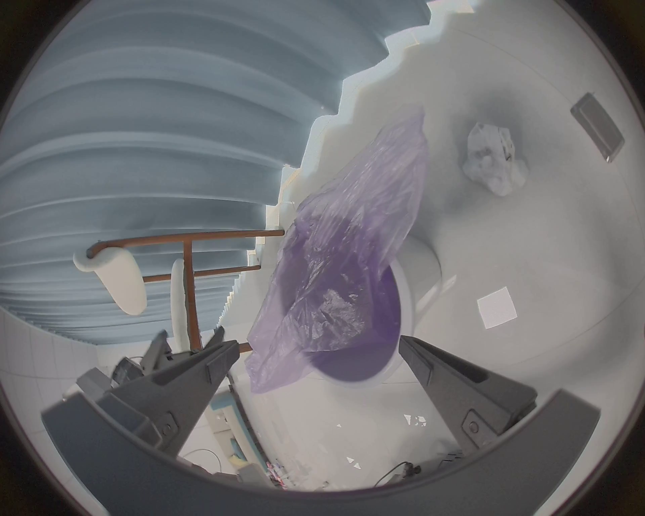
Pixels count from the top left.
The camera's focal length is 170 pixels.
### Is the point at (223, 268) more remote from the camera than the point at (308, 167)? Write 1 for yes and 0 for no.
1

### How far is the point at (374, 273) from me, looking through this camera?
Roughly 14.1 cm.

### Tell me how far into the scene the point at (275, 170) sits, measured from the camera.
Roughly 63.2 cm.

### From where the camera is, is the point at (452, 336) the more distant one compared to the point at (376, 400)? Write 1 for yes and 0 for no.
0

### Could you estimate how far the point at (329, 99) is from the camera?
Roughly 37.8 cm.

### Estimate how far the point at (308, 167) lies from the point at (223, 268) in the physical scene.
Roughly 65.6 cm.

